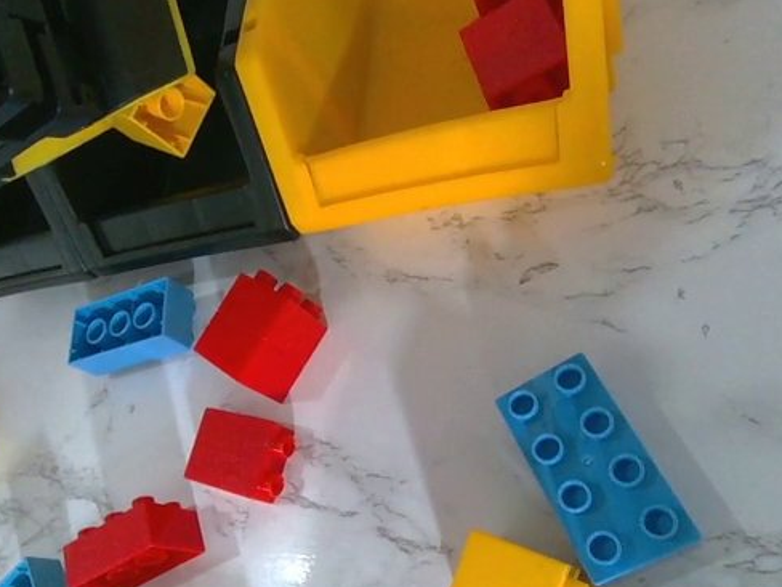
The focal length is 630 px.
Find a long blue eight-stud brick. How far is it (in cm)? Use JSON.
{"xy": [598, 465], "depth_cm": 18.3}
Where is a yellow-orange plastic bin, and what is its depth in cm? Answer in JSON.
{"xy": [435, 162], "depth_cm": 22.3}
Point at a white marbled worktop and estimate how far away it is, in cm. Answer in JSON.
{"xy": [723, 267], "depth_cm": 20.2}
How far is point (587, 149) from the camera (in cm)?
20.0
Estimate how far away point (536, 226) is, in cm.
23.8
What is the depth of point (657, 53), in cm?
23.6
